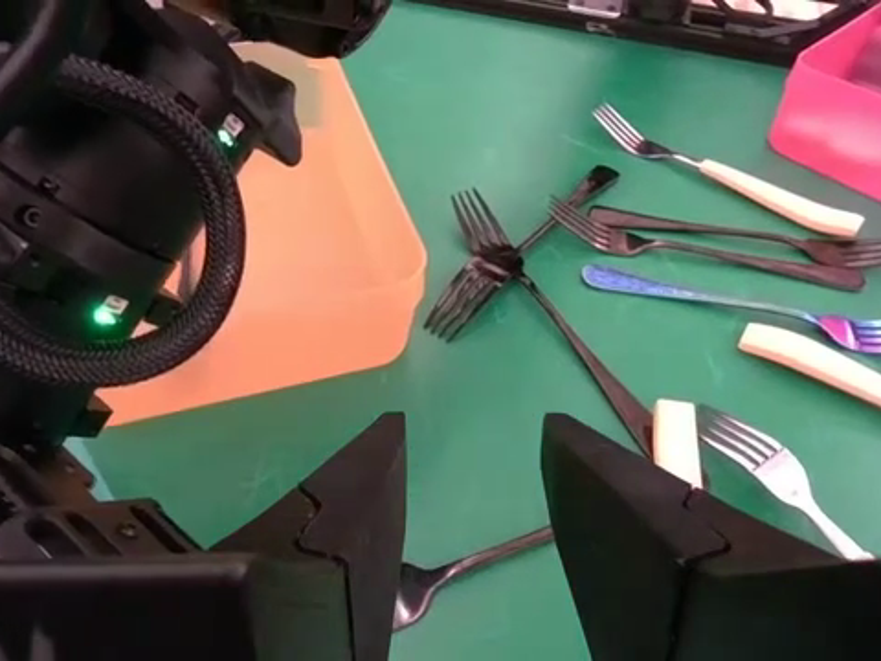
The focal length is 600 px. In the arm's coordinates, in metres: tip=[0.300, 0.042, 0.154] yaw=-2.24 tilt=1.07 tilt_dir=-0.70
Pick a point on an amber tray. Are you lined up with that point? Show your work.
Amber tray: at (323, 239)
Where the gripper would land if it went straight down: (429, 655)
Error right in the image ≈ -0.065 m
Error up in the image ≈ 0.238 m
Image right, in the arm's axes = (cos(yaw), sin(yaw)) = (cos(-2.24), sin(-2.24)) = (-0.620, -0.784)
Image up, in the arm's axes = (-sin(yaw), cos(yaw)) = (0.784, -0.620)
Move = error right × image right + error up × image up = -0.065 × (-0.620, -0.784) + 0.238 × (0.784, -0.620) = (0.227, -0.097) m
New position = tip + move = (0.300, 0.042) + (0.227, -0.097) = (0.527, -0.055) m
Length of the move = √(0.227² + (-0.097)²) = 0.247 m
Lined up (within 0.02 m)? 0.247 ≥ 0.02, so no
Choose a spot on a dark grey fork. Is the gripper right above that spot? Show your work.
Dark grey fork: at (503, 270)
Where the gripper would land if it went straight down: (429, 655)
Error right in the image ≈ 0.046 m
Error up in the image ≈ 0.205 m
Image right, in the arm's axes = (cos(yaw), sin(yaw)) = (cos(-2.24), sin(-2.24)) = (-0.620, -0.784)
Image up, in the arm's axes = (-sin(yaw), cos(yaw)) = (0.784, -0.620)
Move = error right × image right + error up × image up = 0.046 × (-0.620, -0.784) + 0.205 × (0.784, -0.620) = (0.132, -0.163) m
New position = tip + move = (0.300, 0.042) + (0.132, -0.163) = (0.432, -0.121) m
Length of the move = √(0.132² + (-0.163)²) = 0.210 m
Lined up (within 0.02 m)? 0.210 ≥ 0.02, so no
